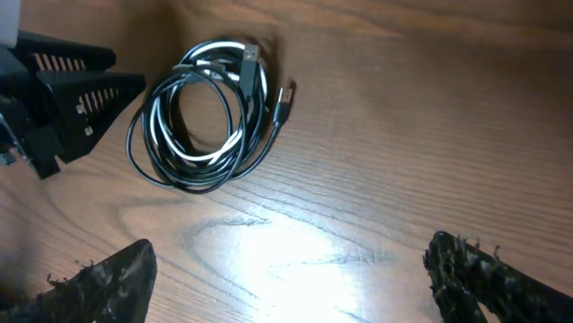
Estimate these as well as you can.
what is distance of the surface at x=404, y=118 to the camera
Options: 9.2 in | 17.1 in
9.2 in
How far away from the viewer does the surface at x=301, y=253 sit?
Options: 22.1 in | 10.4 in
10.4 in
What depth would a depth sensor at the camera report for the surface at x=406, y=187?
Options: 9.3 in | 5.2 in
9.3 in
Depth estimate for the surface at x=356, y=211, please.
Options: 20.3 in | 9.8 in
9.8 in
Which is closer: the surface at x=144, y=260, the surface at x=355, y=213?
Options: the surface at x=144, y=260 | the surface at x=355, y=213
the surface at x=144, y=260
how far is the surface at x=404, y=118 from the surface at x=301, y=253 in real life
Options: 2.8 in | 5.8 in | 4.0 in | 8.3 in
5.8 in
